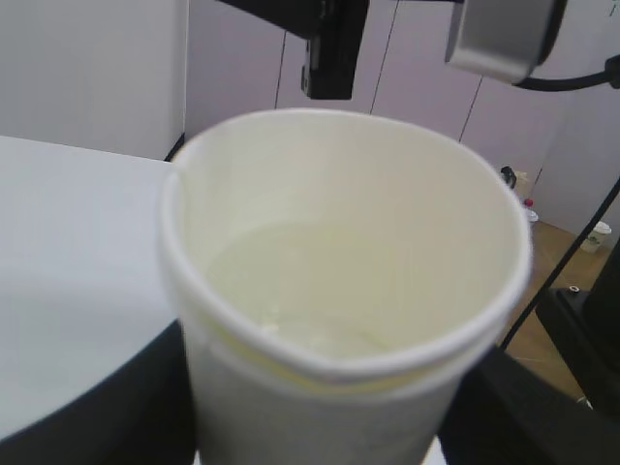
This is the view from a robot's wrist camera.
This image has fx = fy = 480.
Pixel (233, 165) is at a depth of 10.3 cm.
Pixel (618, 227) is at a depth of 227.0 cm.
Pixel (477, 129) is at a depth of 213.7 cm.
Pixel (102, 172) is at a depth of 45.0 cm.
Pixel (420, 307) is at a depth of 11.8 cm.
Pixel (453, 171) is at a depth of 10.3 cm.
